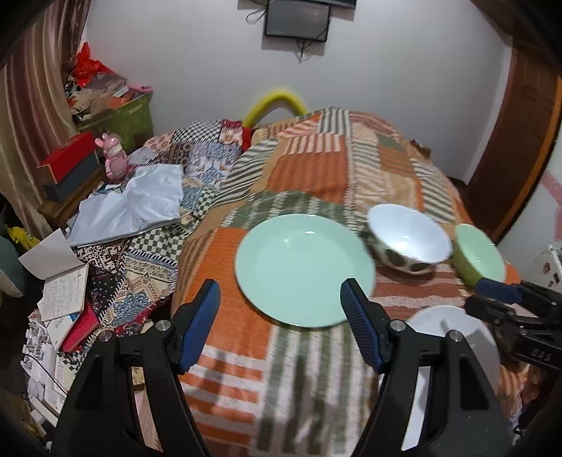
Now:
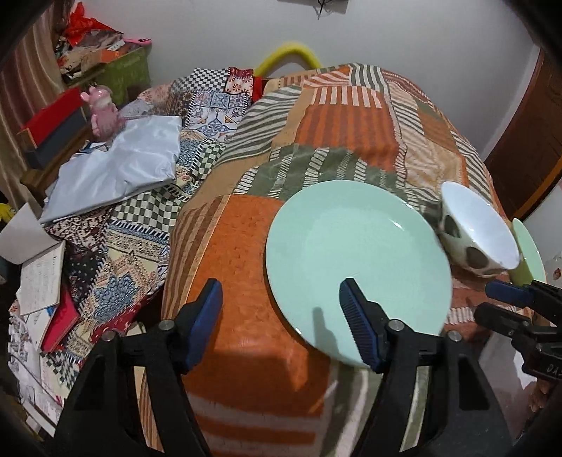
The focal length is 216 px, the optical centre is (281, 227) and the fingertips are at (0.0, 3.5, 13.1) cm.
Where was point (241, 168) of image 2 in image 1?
[227, 209]
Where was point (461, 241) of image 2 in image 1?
[380, 246]
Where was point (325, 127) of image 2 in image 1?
[290, 174]
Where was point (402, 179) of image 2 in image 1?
[349, 208]
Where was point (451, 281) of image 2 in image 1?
[375, 277]
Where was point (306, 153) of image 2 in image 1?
[271, 197]
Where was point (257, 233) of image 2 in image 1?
[233, 251]
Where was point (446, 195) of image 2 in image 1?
[371, 215]
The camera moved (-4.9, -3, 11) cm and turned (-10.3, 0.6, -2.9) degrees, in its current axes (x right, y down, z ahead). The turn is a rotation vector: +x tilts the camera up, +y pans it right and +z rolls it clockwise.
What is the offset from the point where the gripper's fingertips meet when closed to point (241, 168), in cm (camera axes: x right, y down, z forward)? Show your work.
Same point in image 1: (227, 209)
Lens distortion: small
With the camera's turn undone = (227, 209) rotated by (10.3, -0.6, 2.9) degrees = (225, 166)
Shift in x = 225 - 241 = -16 px
Pixels from centre = 225 - 281 = -56 px
Depth = (focal length * move right - pixels from centre * move ahead) / shift = (216 * (-4.9) - (-56) * 11) / (-16) = (-1058.4 - (-616)) / (-16) = -442.4 / (-16) = 27.6 cm
Right of the camera ~ -5.4 cm
Down from the camera ~ -7.8 cm
Offset = (right, down, depth) - fingertips = (-5.4, -7.8, 27.6) - (0.0, 3.5, 13.1) = (-5.4, -11.3, 14.5) cm
Would closing now pinch that exact spot? no
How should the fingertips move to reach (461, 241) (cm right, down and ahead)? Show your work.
Same point in image 1: (380, 246)
Lens distortion: too large to triangulate
Depth by eye ~ 15.9 cm
Right of the camera ~ 17.8 cm
Down from the camera ~ 1.4 cm
Offset = (right, down, depth) - fingertips = (17.8, 1.4, 15.9) - (0.0, 3.5, 13.1) = (17.8, -2.1, 2.8) cm
Would closing now pinch that exact spot? no
